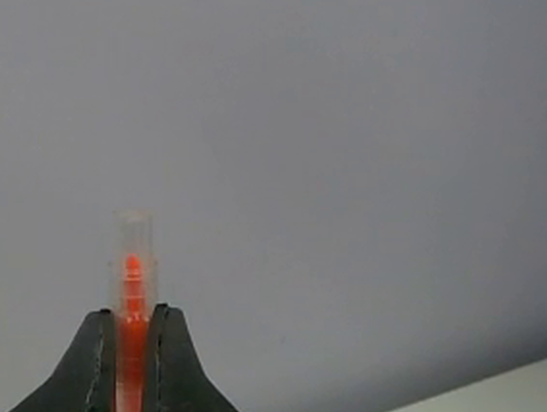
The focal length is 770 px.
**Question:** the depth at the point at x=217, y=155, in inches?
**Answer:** 15.3

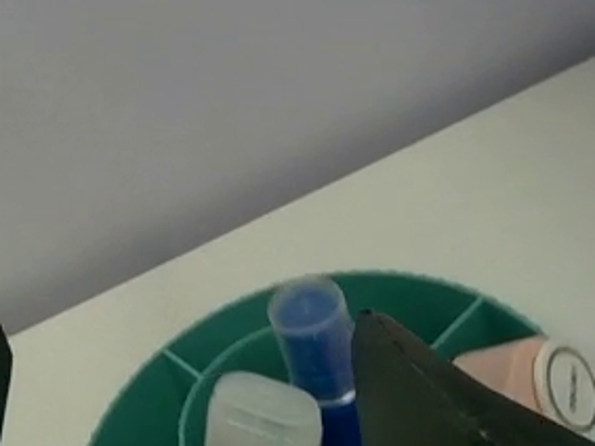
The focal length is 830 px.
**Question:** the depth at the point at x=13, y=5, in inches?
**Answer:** 14.8

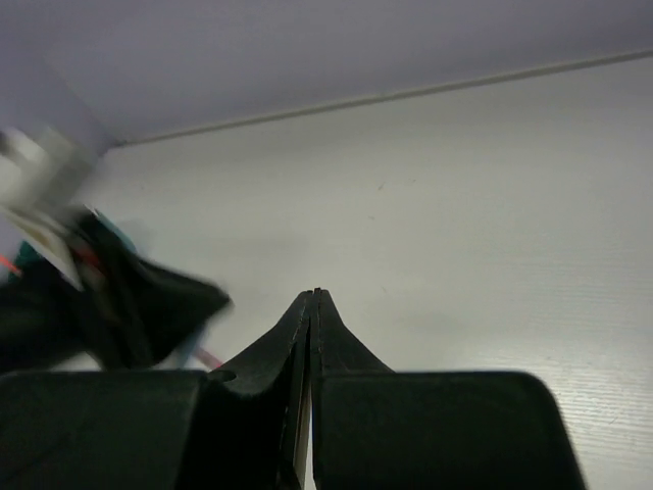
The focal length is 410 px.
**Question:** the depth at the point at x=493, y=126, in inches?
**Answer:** 21.2

